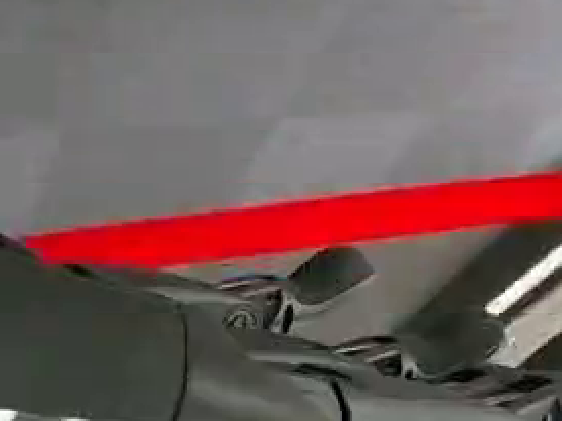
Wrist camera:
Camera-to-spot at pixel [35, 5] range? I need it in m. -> 1.68 m
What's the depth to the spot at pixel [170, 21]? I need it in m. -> 1.82 m
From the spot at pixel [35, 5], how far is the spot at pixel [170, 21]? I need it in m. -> 0.26 m
